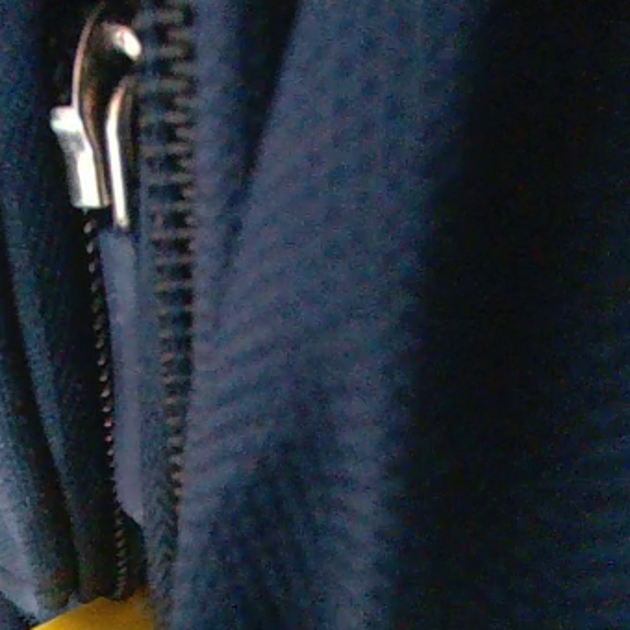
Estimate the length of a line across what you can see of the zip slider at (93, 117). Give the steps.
Actual size ≈ 1.6 cm
Opposite edges: (88, 210), (99, 6)
Size in the image = √((99 - 88)² + (210 - 6)²) = 204 px
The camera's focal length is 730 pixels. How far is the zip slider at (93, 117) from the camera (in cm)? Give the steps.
Depth = focal length × actual size / size in the image = 730 × 1.6 / 204 = 5.7 cm
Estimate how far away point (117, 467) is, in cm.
7.7
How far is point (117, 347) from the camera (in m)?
0.071
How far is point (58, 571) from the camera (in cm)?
8.4
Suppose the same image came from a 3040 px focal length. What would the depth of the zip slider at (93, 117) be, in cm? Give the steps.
Depth = focal length × actual size / size in the image = 3040 × 1.6 / 204 = 23.8 cm
